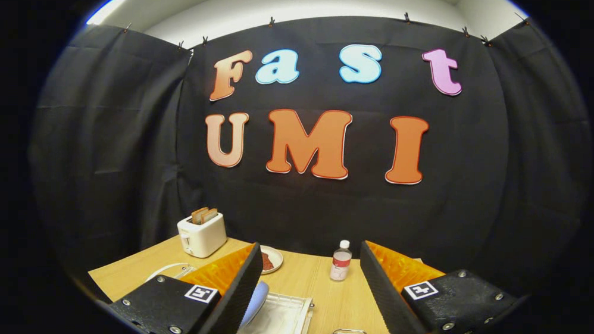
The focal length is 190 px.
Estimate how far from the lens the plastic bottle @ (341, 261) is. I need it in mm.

517 mm.

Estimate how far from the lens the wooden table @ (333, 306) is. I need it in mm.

409 mm.

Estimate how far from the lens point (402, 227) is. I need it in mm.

672 mm.

